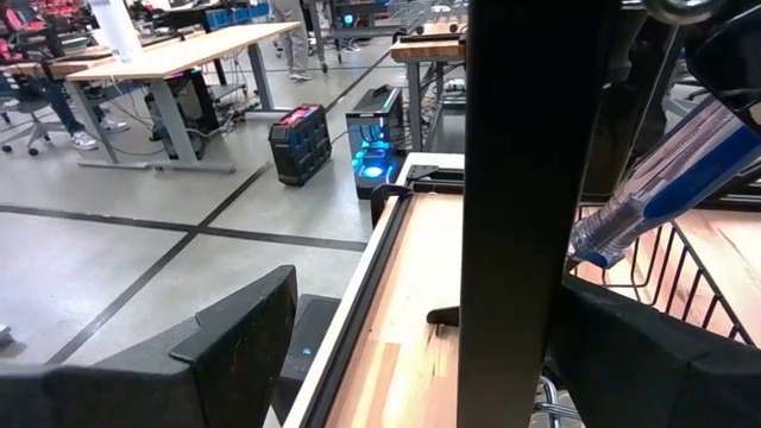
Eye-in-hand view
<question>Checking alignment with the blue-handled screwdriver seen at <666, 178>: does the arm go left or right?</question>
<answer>right</answer>
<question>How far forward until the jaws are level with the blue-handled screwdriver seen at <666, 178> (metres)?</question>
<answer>approx. 0.057 m</answer>
